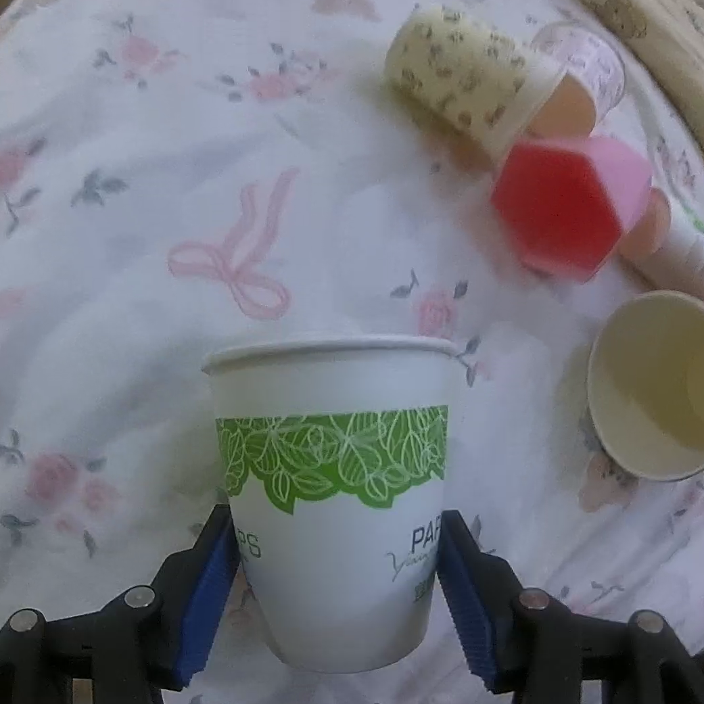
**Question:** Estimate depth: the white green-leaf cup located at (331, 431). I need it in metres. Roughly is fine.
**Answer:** 0.08 m

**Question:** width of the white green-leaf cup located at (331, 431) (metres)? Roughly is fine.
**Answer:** 0.05 m

